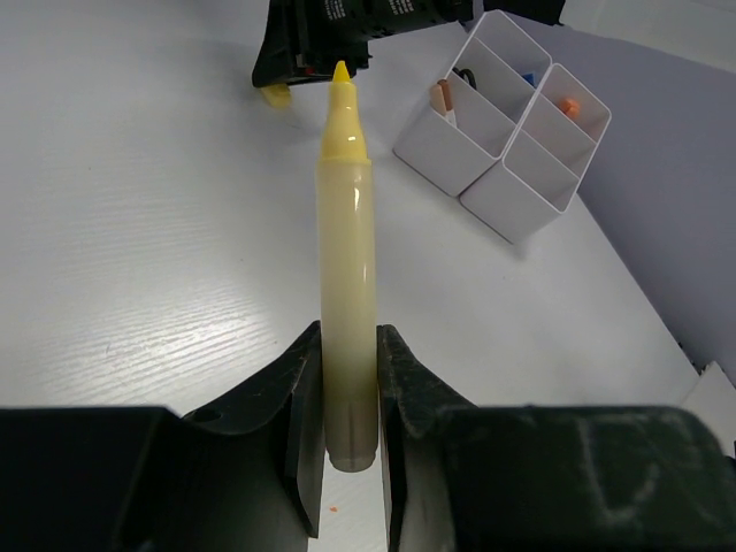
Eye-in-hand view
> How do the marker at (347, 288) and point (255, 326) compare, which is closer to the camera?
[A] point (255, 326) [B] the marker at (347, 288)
[B] the marker at (347, 288)
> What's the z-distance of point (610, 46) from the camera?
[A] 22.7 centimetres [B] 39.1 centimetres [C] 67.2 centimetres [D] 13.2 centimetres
[C] 67.2 centimetres
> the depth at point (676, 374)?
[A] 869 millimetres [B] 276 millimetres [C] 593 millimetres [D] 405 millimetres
[C] 593 millimetres
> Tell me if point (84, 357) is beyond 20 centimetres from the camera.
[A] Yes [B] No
[A] Yes
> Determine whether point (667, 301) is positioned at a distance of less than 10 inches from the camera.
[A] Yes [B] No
[B] No
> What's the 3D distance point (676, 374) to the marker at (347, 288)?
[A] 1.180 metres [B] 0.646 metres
[B] 0.646 metres
